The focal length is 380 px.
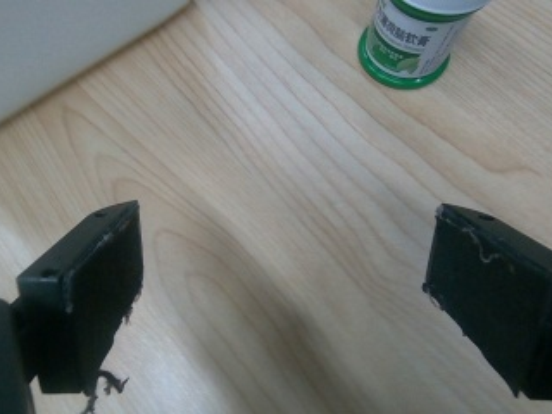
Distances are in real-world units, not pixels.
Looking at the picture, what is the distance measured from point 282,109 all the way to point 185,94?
0.146 ft

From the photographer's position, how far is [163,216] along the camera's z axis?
0.150 m

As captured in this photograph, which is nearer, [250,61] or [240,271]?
[240,271]

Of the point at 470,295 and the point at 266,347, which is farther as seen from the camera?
the point at 266,347

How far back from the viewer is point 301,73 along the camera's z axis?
6.73 inches

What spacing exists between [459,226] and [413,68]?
95 mm

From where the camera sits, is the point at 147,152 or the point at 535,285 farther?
the point at 147,152

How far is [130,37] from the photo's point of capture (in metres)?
0.169

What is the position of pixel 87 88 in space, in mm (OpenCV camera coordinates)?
(-88, -55, 168)

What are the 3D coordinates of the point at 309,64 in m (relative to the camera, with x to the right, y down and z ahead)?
(0.015, -0.065, 0.172)

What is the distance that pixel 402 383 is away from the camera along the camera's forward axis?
133mm

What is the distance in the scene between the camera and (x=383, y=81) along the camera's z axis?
16.7 centimetres

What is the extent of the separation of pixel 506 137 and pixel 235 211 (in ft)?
0.382

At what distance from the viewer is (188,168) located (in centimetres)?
15.6

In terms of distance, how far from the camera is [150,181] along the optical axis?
0.154 m

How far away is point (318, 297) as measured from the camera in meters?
0.141

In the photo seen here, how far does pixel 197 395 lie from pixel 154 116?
0.115 m

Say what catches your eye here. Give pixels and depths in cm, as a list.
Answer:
- bottle [418,40]: 14.3 cm
